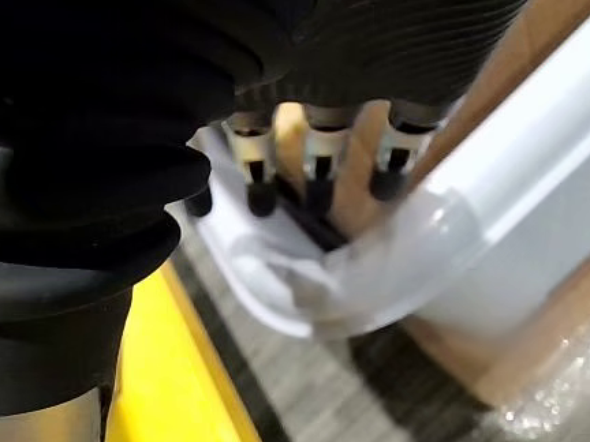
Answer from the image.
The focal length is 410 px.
How far does pixel 70,379 lie from the point of view of this shot? -> 6.5 cm
Now determine: pixel 137,202 or pixel 582,21, which is farther from the camera? -> pixel 582,21
How far off is pixel 564,422 from whoever took this picture? -> 45.2 cm
